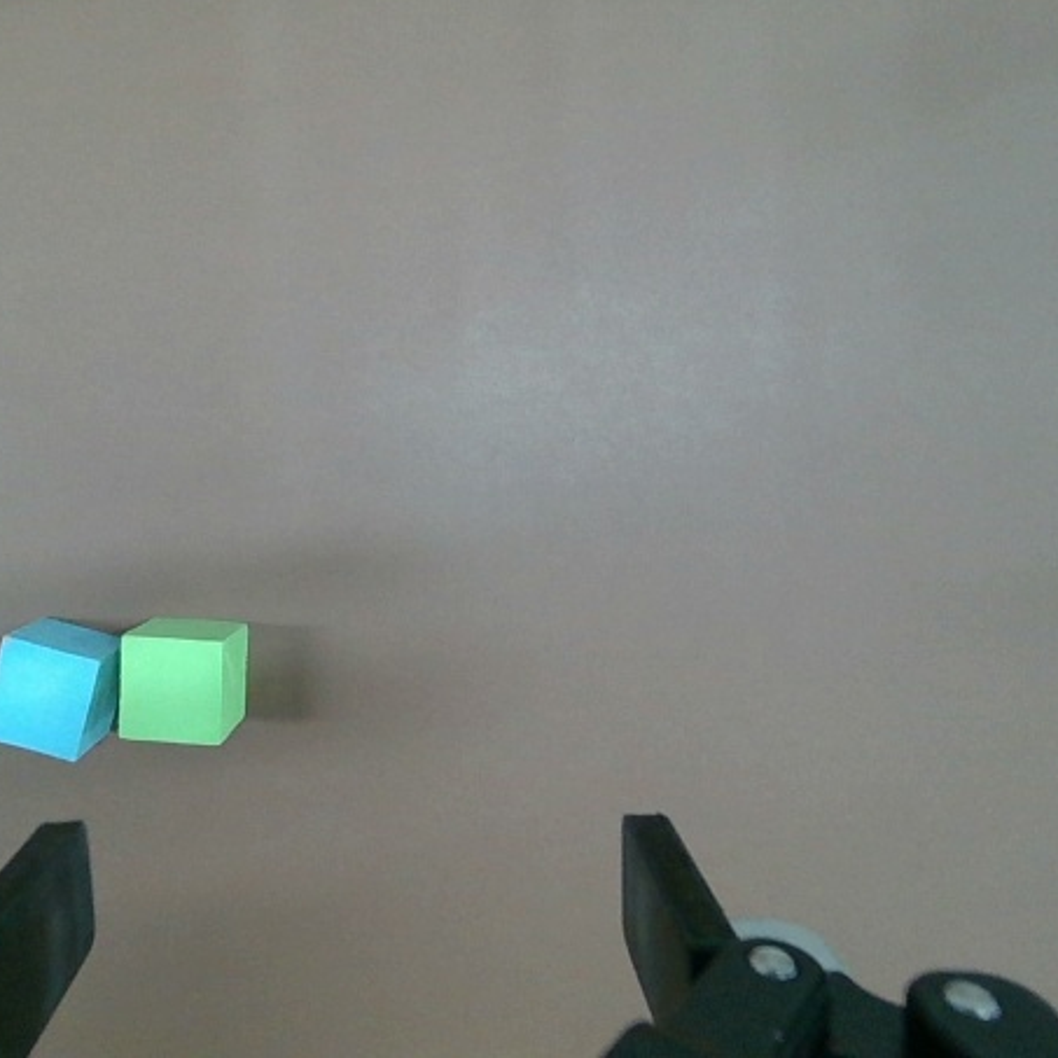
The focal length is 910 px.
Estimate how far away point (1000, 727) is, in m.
0.57
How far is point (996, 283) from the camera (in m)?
0.56
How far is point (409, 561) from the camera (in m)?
0.57
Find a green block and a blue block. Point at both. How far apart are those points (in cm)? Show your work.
Green block: pixel (183, 671), depth ≈ 51.1 cm
Blue block: pixel (52, 697), depth ≈ 51.5 cm
Difference across the image ≈ 7.8 cm
Depth difference = 51.5 − 51.1 = 0.4 cm
Total distance = √(difference across the image² + depth difference²) = √(7.8² + 0.4²) = 7.8 cm
